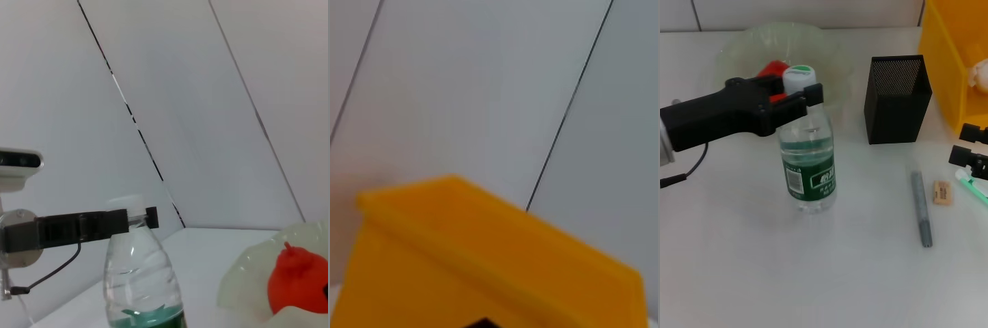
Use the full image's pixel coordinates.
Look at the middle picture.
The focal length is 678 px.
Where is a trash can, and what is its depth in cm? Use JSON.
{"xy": [484, 273], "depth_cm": 44.2}
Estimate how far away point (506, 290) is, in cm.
43.6
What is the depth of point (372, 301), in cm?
47.6
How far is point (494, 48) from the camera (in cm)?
63.9
